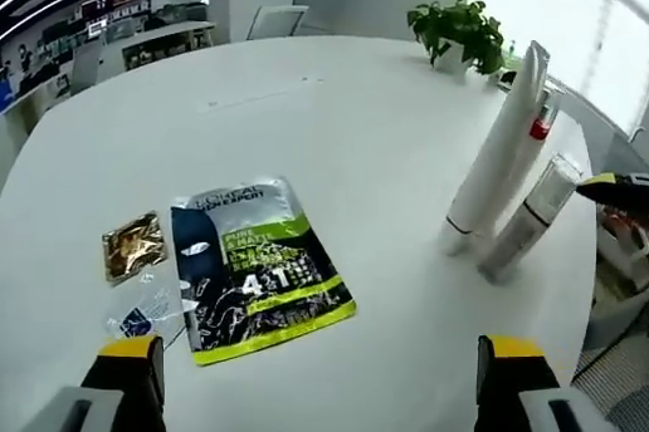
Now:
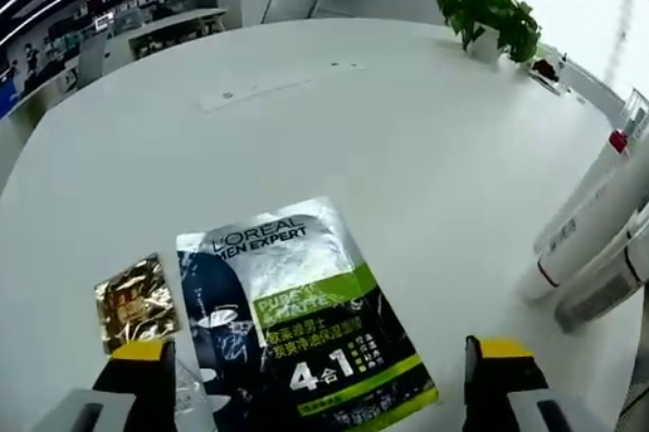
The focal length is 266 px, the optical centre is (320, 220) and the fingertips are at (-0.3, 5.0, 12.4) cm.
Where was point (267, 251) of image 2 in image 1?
[234, 206]
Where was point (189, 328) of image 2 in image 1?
[174, 255]
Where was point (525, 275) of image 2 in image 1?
[441, 232]
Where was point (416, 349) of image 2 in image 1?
[338, 273]
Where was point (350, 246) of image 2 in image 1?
[294, 204]
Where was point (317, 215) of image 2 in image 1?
[273, 184]
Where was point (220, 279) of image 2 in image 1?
[200, 223]
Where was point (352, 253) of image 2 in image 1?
[296, 208]
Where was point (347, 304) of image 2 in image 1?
[288, 239]
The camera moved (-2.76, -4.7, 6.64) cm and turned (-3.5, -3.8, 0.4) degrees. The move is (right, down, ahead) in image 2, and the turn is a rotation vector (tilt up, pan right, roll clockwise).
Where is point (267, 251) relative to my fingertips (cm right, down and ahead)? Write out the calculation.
Same point in image 1: (234, 206)
Lens distortion: small
Without the rotation = (234, 206) rotated by (3.5, 3.8, -0.4) degrees = (253, 191)
Disparity in y = 191 - 251 = -60 px
Pixels from centre = 191 - 220 = -29 px
Depth = (focal length * move down - pixels from centre * move ahead) / disparity = (266 * (-4.7) - (-29) * 6.64) / (-60) = (-1250.2 - (-192.56)) / (-60) = -1057.64 / (-60) = 17.6 cm
Right of the camera = (x - centre x) * depth / focal length = (267 - 320) * 17.6 / 266 = -3.5 cm
Down from the camera = (y - centre y) * depth / focal length = (251 - 220) * 17.6 / 266 = 2.1 cm
From the fingertips = (right, down, depth) - fingertips = (-3.5, 2.1, 17.6) - (-0.3, 5.0, 12.4) = (-3.2, -2.9, 5.2) cm
Between the fingers? no
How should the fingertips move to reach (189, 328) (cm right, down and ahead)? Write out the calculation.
Same point in image 1: (174, 255)
Lens distortion: too large to triangulate
Depth by eye: about 13.8 cm
Right of the camera: about -8.0 cm
Down from the camera: about 6.6 cm
From the fingertips = (right, down, depth) - fingertips = (-8.0, 6.6, 13.8) - (-0.3, 5.0, 12.4) = (-7.7, 1.6, 1.4) cm
Between the fingers? no
